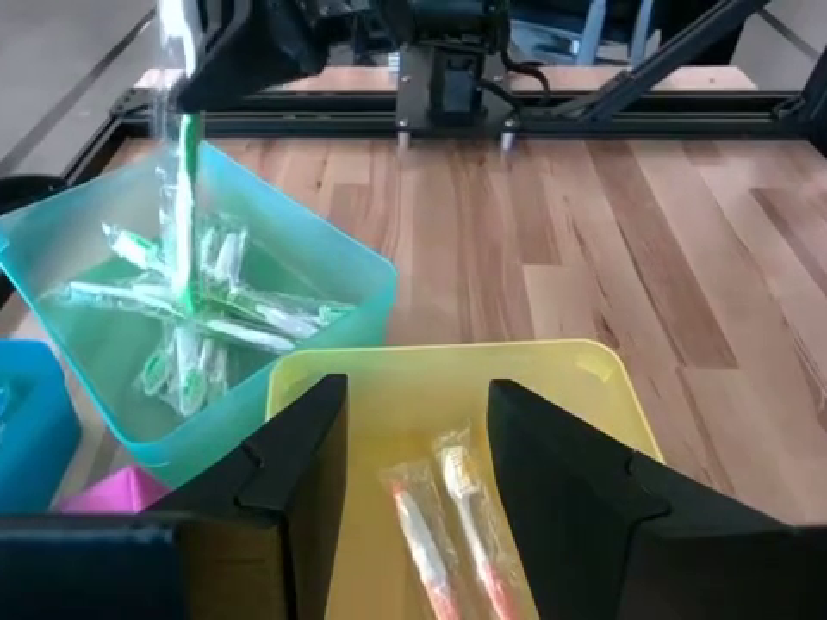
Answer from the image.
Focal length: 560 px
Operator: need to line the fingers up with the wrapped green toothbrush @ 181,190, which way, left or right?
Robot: left
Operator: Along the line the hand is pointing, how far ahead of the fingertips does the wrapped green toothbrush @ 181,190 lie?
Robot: about 23.5 centimeters
